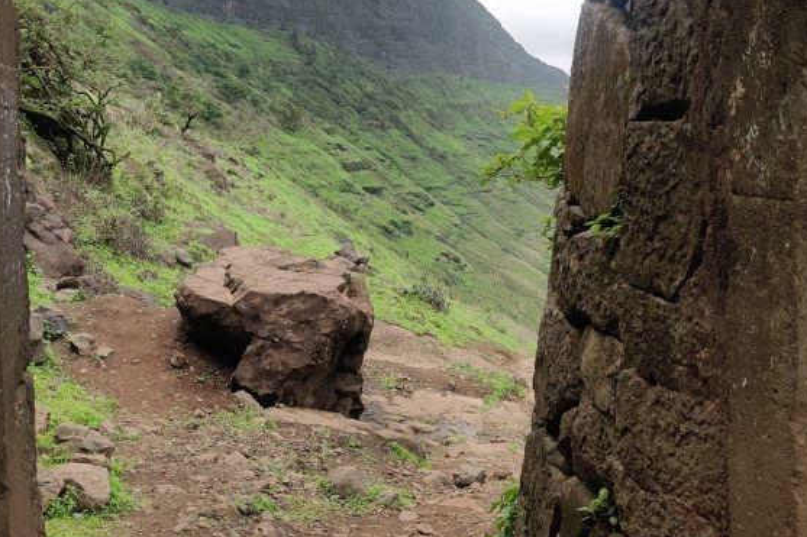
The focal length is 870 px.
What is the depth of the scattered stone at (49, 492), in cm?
559.4
